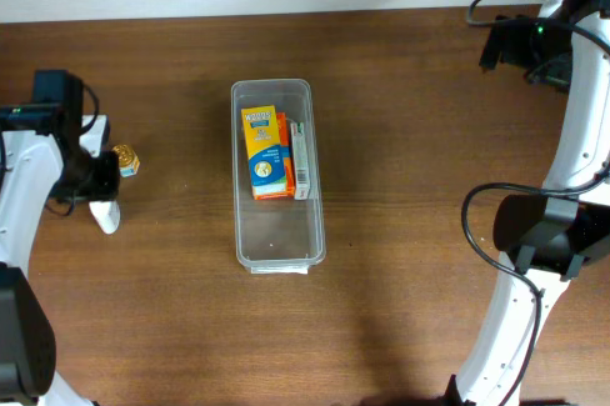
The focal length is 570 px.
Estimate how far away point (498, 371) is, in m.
0.65
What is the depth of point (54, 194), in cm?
77.2
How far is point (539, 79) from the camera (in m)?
0.72
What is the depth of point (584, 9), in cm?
55.7
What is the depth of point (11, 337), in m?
0.45
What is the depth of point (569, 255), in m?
0.59
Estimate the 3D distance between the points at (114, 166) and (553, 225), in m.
0.53
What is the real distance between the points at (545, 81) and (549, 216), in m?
0.27
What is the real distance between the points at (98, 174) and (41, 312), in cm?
30.5
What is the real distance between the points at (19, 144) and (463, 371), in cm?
57.9
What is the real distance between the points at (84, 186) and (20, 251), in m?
0.26
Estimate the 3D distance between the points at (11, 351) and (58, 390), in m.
0.15
